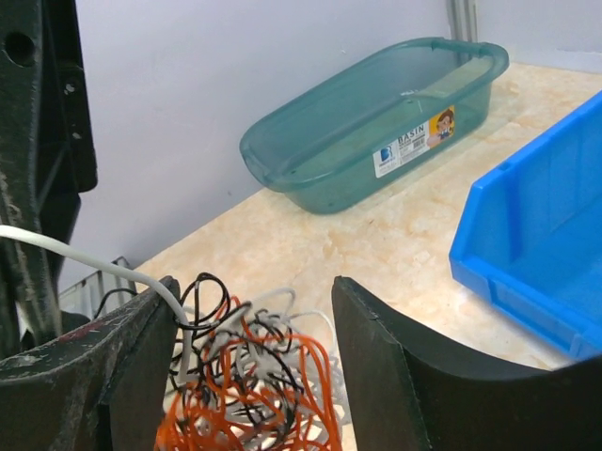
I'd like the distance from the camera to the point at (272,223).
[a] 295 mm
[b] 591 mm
b
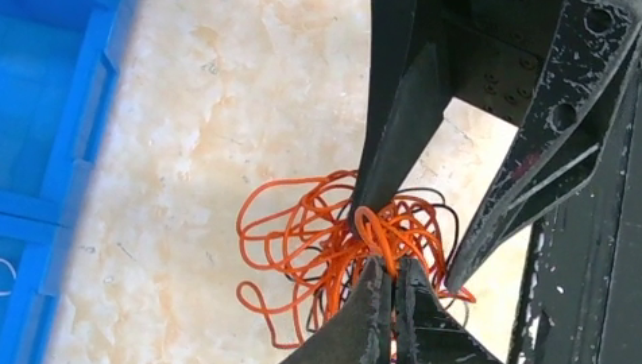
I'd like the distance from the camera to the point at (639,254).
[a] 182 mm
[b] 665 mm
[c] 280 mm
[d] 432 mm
d
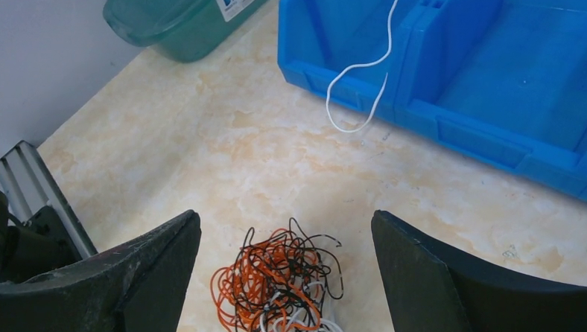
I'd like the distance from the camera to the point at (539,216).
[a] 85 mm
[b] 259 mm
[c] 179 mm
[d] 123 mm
b
